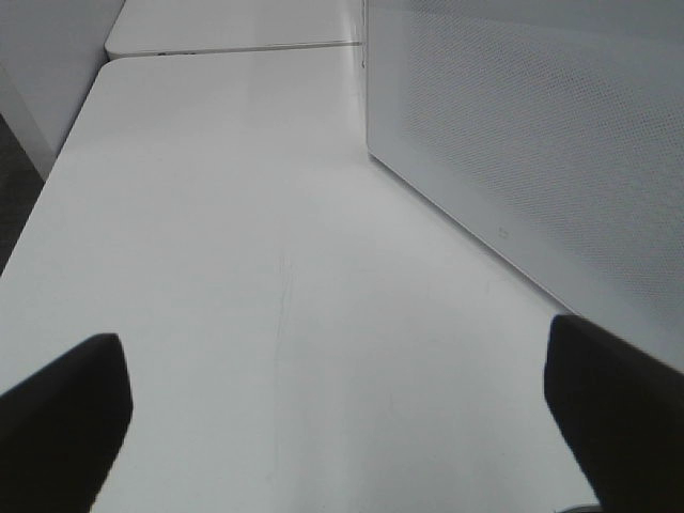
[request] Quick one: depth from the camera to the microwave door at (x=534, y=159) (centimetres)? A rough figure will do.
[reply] 36
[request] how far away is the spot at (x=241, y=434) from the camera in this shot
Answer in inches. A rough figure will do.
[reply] 15
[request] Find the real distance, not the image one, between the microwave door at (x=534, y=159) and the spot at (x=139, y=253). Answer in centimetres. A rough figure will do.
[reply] 34
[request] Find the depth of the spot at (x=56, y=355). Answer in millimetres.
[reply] 417
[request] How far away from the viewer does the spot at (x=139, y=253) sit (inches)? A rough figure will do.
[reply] 19
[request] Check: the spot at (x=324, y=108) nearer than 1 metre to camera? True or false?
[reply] True.
